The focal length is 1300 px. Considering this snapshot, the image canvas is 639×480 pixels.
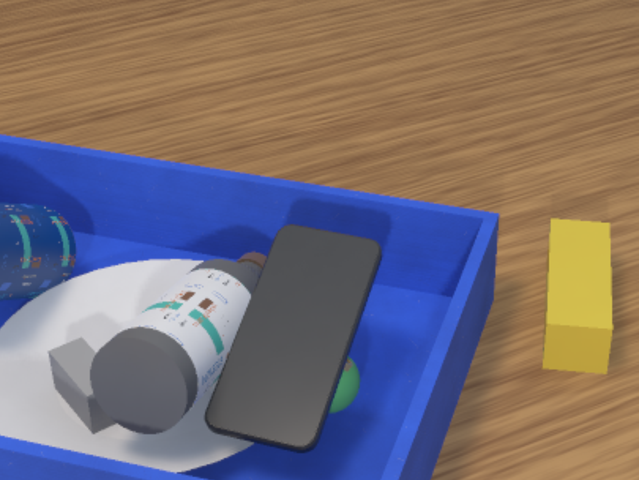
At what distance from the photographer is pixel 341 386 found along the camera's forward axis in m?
0.792

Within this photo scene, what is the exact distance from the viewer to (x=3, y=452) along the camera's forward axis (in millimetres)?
712

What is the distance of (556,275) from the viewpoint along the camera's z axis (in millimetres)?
888

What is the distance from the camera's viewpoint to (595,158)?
1087mm

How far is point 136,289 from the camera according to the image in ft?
3.036

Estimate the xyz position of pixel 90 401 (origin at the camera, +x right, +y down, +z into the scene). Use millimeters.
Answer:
(-139, 99, 801)

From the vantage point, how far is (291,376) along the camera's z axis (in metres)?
0.776

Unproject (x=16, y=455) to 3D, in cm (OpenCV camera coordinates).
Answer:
(-16.3, 11.6, 71.0)

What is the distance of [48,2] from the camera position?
1364 mm

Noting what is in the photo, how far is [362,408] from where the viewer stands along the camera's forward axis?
0.835 metres

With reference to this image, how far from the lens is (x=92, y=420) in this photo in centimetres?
80.9

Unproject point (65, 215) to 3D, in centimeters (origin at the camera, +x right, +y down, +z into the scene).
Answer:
(-19.4, -1.9, 100.2)
